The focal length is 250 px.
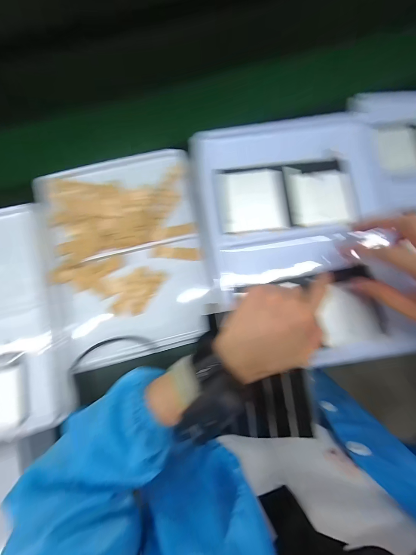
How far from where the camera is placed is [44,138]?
632mm

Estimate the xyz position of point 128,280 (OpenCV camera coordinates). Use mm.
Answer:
(-126, 5, 390)

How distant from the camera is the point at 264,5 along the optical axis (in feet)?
1.722

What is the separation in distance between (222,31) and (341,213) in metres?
0.585

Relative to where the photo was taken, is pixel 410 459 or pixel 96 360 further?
pixel 96 360

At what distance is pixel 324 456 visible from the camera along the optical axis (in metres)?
0.264

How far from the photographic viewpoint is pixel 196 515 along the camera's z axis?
0.215 metres

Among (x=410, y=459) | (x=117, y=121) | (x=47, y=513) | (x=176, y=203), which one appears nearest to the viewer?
(x=47, y=513)

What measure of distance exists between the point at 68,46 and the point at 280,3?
0.508 m

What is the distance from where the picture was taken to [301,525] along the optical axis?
0.669 feet

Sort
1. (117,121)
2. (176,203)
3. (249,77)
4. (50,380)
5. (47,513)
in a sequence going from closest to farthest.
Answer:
1. (47,513)
2. (50,380)
3. (176,203)
4. (249,77)
5. (117,121)

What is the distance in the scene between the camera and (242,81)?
0.607 metres

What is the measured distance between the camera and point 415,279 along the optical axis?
242 millimetres

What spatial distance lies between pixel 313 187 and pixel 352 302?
159 millimetres

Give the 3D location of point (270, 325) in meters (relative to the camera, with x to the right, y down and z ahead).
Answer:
(0.062, 0.047, 0.242)

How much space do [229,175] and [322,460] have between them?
359mm

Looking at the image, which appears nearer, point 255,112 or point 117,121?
point 255,112

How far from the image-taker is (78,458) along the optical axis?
238 mm

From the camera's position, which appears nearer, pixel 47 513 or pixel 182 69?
pixel 47 513

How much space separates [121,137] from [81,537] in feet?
2.672

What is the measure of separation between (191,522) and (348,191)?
40.5 cm

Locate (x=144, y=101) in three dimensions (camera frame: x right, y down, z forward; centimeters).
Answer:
(-18.1, -49.9, 69.6)

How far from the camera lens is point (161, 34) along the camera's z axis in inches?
24.53
